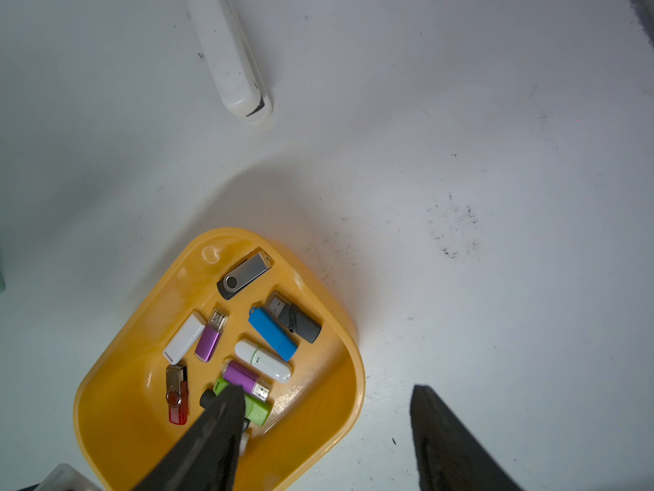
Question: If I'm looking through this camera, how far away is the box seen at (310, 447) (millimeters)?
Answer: 200

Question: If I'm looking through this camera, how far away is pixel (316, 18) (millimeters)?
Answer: 229

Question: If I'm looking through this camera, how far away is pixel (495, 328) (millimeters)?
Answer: 220

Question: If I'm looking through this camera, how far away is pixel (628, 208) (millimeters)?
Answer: 199

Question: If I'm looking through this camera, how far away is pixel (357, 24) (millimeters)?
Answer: 223

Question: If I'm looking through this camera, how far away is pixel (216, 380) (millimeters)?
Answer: 269

